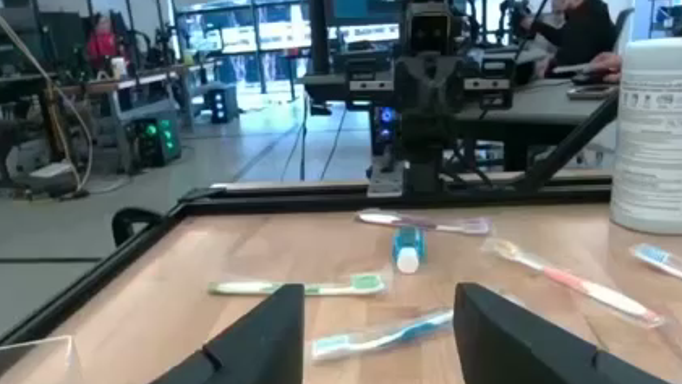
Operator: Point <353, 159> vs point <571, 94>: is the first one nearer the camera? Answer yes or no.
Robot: no
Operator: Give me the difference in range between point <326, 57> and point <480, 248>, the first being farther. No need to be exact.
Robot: Point <326, 57> sits 76cm further back.
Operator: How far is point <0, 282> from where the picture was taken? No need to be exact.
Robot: It's about 263cm away.
